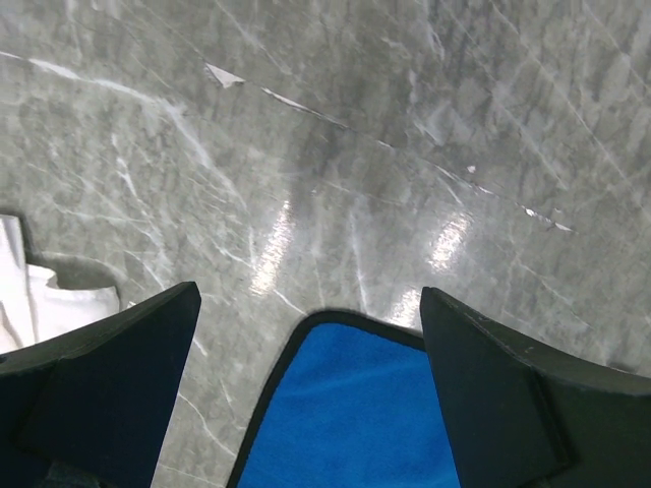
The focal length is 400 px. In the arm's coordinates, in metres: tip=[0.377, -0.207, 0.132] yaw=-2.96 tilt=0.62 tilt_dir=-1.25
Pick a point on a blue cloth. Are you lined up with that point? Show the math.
Blue cloth: pixel (353, 421)
Where the gripper would land if lowered straight down: (334, 226)
Error right in the picture ≈ 0.018 m
Error up in the picture ≈ -0.152 m
Picture right, in the arm's axes = (cos(yaw), sin(yaw)) = (cos(-2.96), sin(-2.96)) = (-0.984, -0.181)
Picture up, in the arm's axes = (-sin(yaw), cos(yaw)) = (0.181, -0.984)
Move = error right × picture right + error up × picture up = 0.018 × (-0.984, -0.181) + (-0.152) × (0.181, -0.984) = (-0.045, 0.146) m
Target = tip + move = (0.377, -0.207) + (-0.045, 0.146) = (0.332, -0.061) m
Distance to move = √((-0.045)² + 0.146²) = 0.153 m
Lined up (within 0.02 m)? 0.153 ≥ 0.02, so no
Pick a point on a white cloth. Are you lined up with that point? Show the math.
White cloth: pixel (39, 310)
Where the gripper would land if lowered straight down: (334, 226)
Error right in the picture ≈ -0.213 m
Error up in the picture ≈ -0.067 m
Picture right, in the arm's axes = (cos(yaw), sin(yaw)) = (cos(-2.96), sin(-2.96)) = (-0.984, -0.181)
Picture up, in the arm's axes = (-sin(yaw), cos(yaw)) = (0.181, -0.984)
Move = error right × picture right + error up × picture up = -0.213 × (-0.984, -0.181) + (-0.067) × (0.181, -0.984) = (0.197, 0.104) m
Target = tip + move = (0.377, -0.207) + (0.197, 0.104) = (0.574, -0.103) m
Distance to move = √(0.197² + 0.104²) = 0.223 m
Lined up (within 0.02 m)? 0.223 ≥ 0.02, so no
